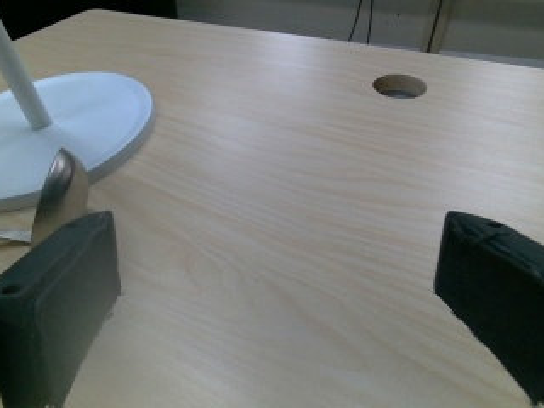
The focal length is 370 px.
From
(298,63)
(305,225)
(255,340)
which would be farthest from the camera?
(298,63)

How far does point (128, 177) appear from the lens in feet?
0.91

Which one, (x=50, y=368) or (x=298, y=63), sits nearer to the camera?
(x=50, y=368)

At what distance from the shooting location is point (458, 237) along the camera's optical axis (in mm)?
90

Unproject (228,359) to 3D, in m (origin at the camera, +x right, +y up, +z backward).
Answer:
(-0.021, -0.076, -0.177)

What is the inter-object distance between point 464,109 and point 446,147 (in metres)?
0.06

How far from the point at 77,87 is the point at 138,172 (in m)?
0.16

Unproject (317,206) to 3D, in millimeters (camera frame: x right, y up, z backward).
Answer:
(29, -2, -249)

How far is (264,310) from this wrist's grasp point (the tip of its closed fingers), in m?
0.10

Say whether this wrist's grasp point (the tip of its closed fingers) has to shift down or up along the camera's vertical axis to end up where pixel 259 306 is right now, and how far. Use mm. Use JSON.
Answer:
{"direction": "down", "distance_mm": 47}

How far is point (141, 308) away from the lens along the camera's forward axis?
198 millimetres

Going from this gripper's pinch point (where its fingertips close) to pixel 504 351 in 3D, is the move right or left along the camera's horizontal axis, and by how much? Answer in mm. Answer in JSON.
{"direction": "right", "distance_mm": 48}

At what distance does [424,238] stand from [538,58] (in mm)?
1329

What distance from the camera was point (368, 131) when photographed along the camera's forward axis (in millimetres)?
307

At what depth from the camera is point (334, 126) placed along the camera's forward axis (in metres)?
0.32

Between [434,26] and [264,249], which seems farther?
[434,26]

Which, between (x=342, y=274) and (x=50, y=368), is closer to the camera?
(x=50, y=368)

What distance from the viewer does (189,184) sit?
0.27 metres

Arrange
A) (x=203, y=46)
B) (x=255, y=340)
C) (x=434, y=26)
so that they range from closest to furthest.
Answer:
(x=255, y=340) → (x=203, y=46) → (x=434, y=26)

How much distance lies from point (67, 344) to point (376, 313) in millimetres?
160

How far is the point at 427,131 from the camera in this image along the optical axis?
304mm

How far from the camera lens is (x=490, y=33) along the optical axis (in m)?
1.22

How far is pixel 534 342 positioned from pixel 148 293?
0.590 ft

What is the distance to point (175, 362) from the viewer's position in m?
0.18

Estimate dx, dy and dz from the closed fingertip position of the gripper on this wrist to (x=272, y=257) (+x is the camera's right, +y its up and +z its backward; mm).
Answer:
(0, -23, -107)

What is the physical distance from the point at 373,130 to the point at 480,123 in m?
0.09

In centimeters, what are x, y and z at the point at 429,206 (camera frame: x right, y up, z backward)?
(10.0, -0.2, -24.5)
